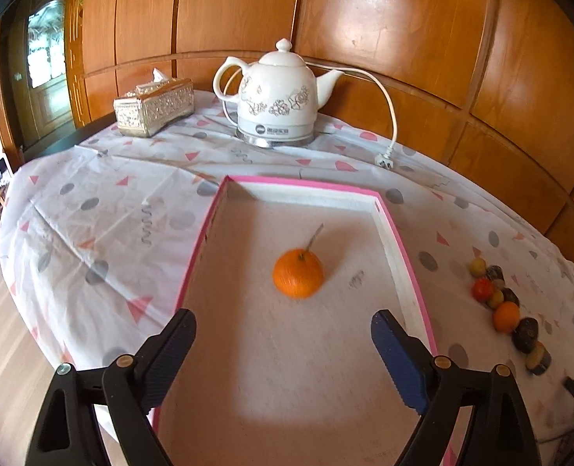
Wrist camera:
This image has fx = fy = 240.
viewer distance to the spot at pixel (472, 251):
28.2 centimetres.
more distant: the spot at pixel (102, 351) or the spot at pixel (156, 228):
The spot at pixel (156, 228).
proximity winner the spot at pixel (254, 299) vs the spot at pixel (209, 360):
The spot at pixel (209, 360).
